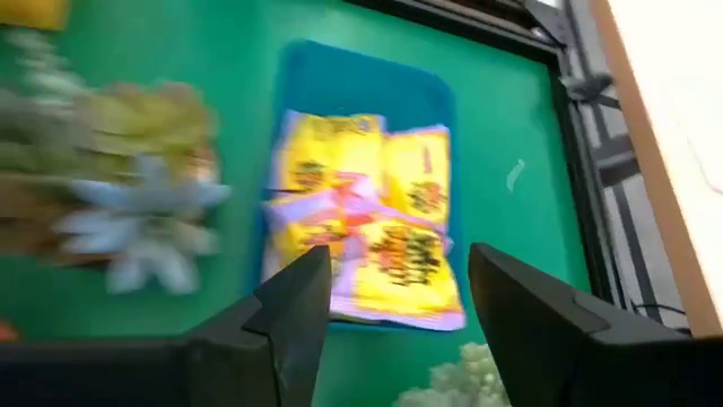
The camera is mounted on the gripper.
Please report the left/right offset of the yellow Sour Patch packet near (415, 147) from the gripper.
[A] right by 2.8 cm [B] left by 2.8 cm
A
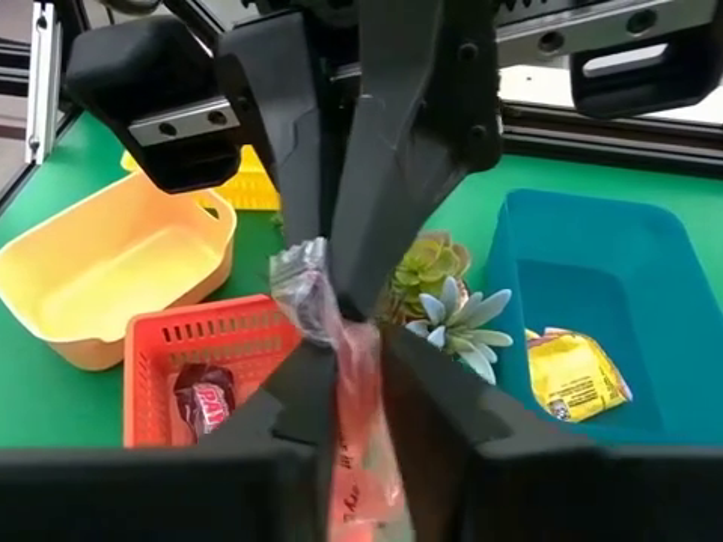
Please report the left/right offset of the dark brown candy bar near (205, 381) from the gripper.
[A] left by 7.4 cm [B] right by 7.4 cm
A
